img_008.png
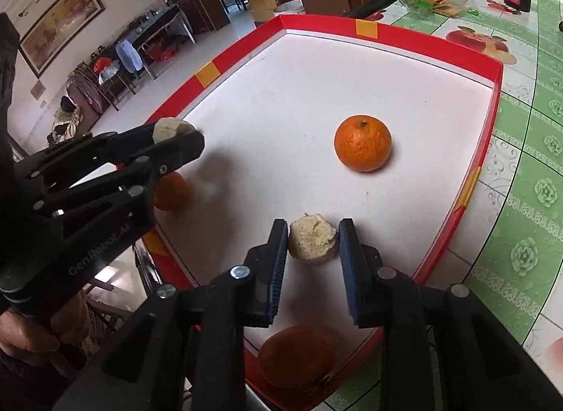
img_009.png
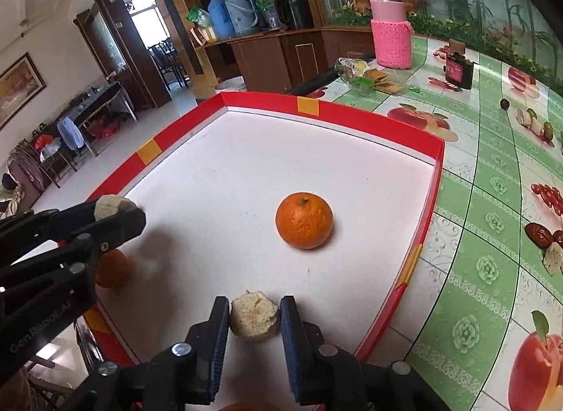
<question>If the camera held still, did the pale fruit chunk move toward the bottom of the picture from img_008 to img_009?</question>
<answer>Yes.</answer>
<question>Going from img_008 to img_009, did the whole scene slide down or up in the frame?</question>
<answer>Down.</answer>
